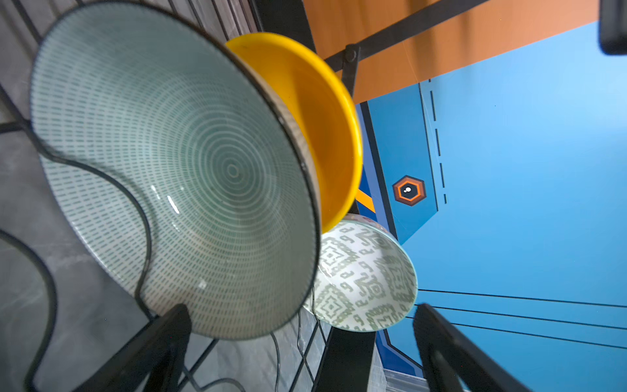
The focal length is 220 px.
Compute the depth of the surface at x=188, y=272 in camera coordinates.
10.8 centimetres

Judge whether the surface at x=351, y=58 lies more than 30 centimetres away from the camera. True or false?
false

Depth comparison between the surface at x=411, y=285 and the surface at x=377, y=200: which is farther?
the surface at x=377, y=200

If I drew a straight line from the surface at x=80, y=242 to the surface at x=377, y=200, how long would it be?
33.8 centimetres

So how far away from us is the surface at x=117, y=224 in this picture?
10.5 centimetres

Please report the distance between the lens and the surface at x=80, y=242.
10.3 centimetres

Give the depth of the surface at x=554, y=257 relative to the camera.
28.7 centimetres

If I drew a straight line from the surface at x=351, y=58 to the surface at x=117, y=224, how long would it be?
18.1 centimetres

